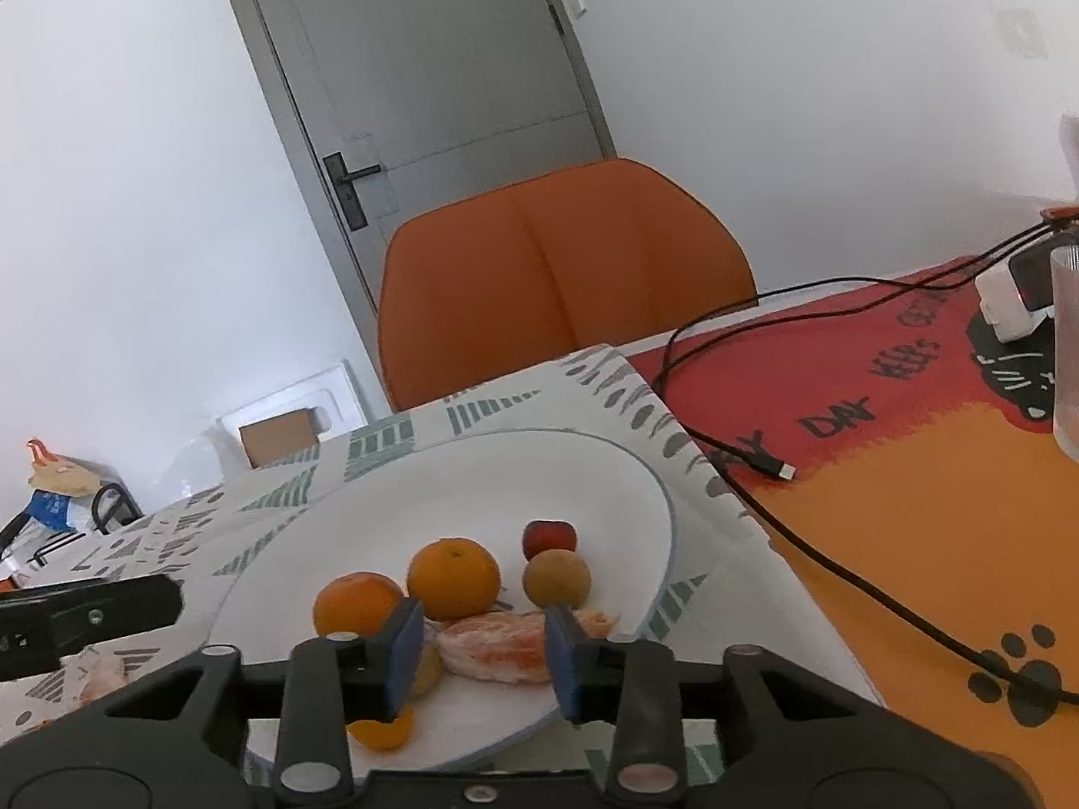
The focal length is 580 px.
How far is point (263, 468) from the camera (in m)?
0.505
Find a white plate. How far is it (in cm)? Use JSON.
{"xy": [479, 489], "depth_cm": 29.8}
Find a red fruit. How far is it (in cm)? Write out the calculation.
Location: (542, 535)
Edge pixels: (522, 543), (575, 531)
Size in the image = sqrt((575 - 522)^2 + (543 - 531)^2) = 54 px
Real size: about 2.3 cm
Depth = focal length * real size / size in the image = 580 * 2.3 / 54 = 24.7 cm
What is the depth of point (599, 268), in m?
0.699
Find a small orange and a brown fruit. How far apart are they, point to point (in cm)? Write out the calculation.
Small orange: at (453, 576), depth: about 22.2 cm
Brown fruit: at (556, 576), depth: about 21.6 cm
Offset in the image plane: about 3.9 cm
Depth offset = 22.2 - 21.6 = 0.6 cm
Distance = sqrt(offset in the image plane^2 + depth offset^2) = sqrt(3.9^2 + 0.6^2) = 3.9 cm
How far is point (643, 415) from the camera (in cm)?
32.3
